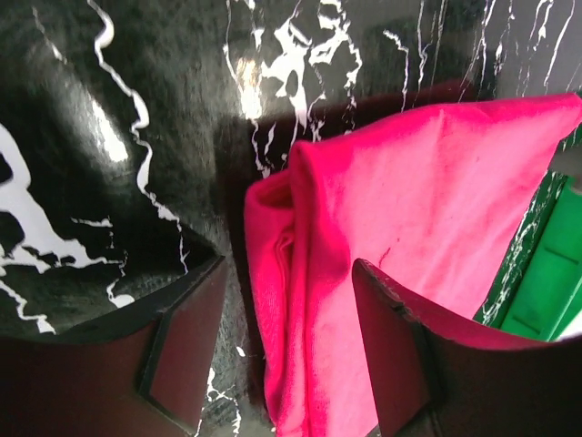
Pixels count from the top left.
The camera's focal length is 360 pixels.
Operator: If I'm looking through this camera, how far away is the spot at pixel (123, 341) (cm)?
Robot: The depth is 6.4 centimeters.
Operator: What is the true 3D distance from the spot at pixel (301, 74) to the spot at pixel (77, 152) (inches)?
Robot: That's roughly 3.3 inches.
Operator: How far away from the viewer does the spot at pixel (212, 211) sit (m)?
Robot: Maybe 0.139 meters.
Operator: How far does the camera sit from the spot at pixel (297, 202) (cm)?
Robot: The spot at pixel (297, 202) sits about 13.0 centimeters away.
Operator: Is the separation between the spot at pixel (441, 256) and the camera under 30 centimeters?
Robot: yes
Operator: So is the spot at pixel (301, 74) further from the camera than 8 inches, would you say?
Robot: no
